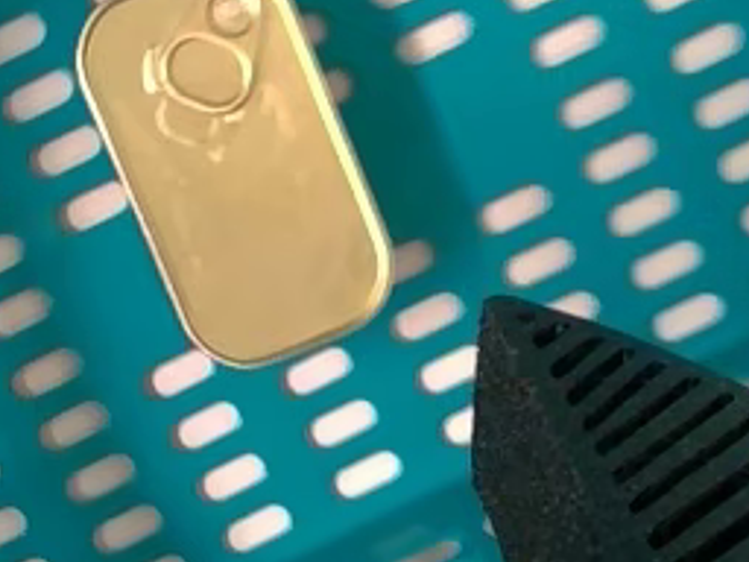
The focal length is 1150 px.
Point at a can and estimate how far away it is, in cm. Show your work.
Pixel: (235, 153)
Endpoints: (133, 206), (340, 118)
Size in pixels = √((340 − 133)² + (206 − 118)²) = 225 px
Physical size ≈ 5.7 cm
Depth = focal length × physical size / size in pixels = 1150 × 5.7 / 225 = 29.1 cm
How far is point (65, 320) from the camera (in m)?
0.339
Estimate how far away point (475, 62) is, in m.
0.334
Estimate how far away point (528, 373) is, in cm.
11.6
